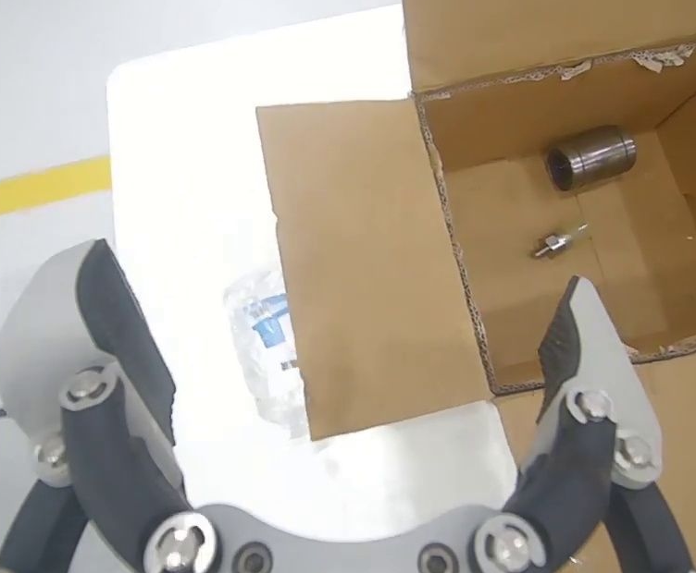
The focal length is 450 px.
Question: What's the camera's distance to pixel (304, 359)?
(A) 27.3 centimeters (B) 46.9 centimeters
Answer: A

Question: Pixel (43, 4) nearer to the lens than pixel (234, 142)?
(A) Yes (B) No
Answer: B

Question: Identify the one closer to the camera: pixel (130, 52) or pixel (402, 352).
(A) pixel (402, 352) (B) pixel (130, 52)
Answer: A

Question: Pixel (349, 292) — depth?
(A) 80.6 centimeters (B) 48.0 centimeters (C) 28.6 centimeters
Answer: C

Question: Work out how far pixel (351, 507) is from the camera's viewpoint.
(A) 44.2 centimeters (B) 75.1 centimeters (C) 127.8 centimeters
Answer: A

